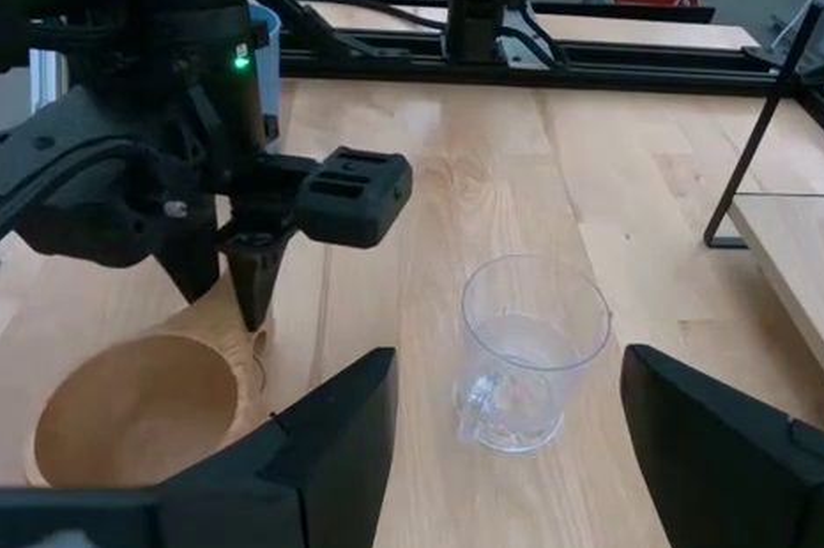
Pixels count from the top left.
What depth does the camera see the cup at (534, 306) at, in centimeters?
approximately 30.7 cm

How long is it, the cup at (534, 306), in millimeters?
approximately 104 mm

